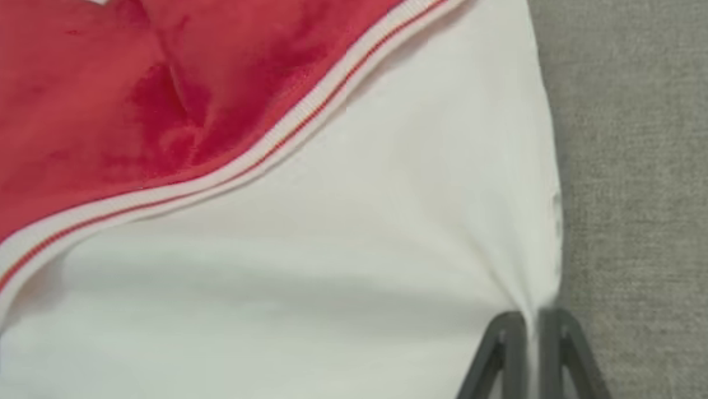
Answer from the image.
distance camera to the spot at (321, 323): 13.7 centimeters.
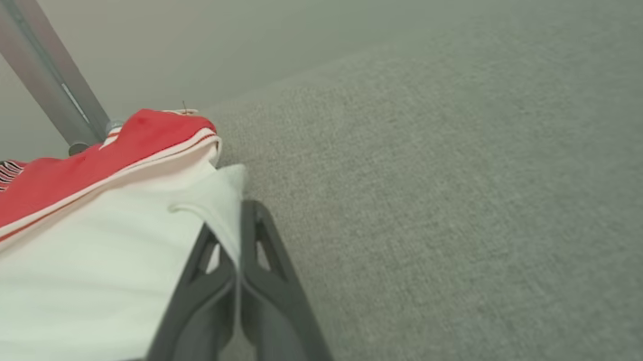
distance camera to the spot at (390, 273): 16.1 centimeters.
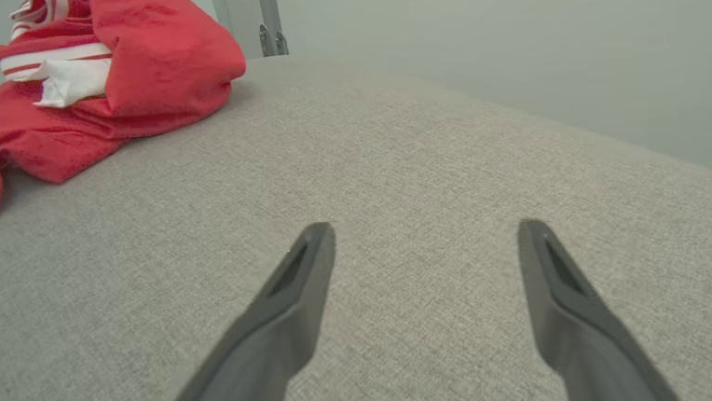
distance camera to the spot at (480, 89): 74.9 centimeters.
